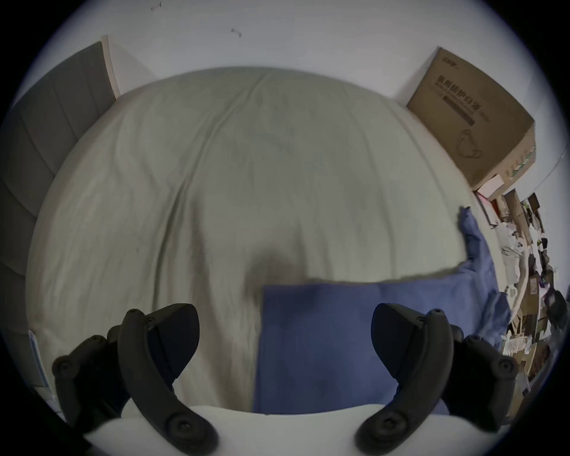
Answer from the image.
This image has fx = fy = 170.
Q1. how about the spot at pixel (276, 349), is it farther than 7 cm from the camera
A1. yes

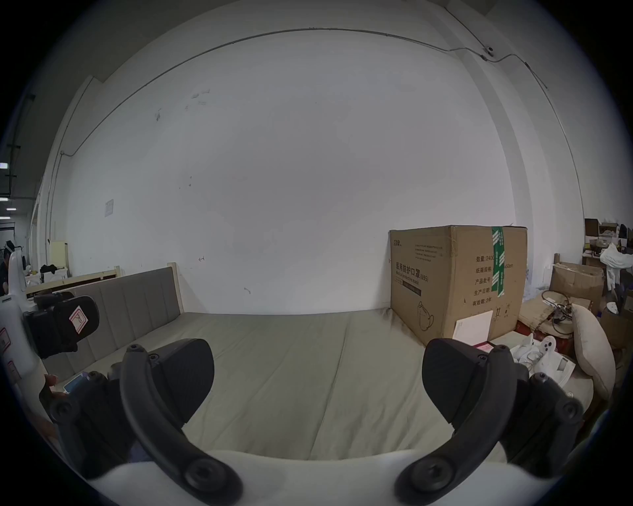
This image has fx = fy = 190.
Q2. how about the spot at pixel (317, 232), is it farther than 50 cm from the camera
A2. yes

